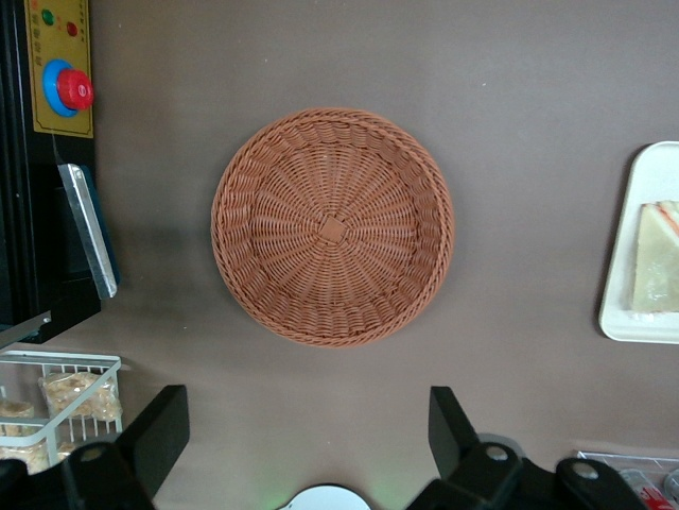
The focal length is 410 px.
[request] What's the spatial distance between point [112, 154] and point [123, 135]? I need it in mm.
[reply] 30 millimetres
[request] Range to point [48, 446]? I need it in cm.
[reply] 46.1 centimetres
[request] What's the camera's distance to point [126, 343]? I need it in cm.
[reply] 60.3 centimetres
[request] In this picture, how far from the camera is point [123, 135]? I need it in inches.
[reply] 20.8 inches
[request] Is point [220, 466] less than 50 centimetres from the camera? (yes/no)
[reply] No
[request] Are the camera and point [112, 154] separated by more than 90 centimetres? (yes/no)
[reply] No
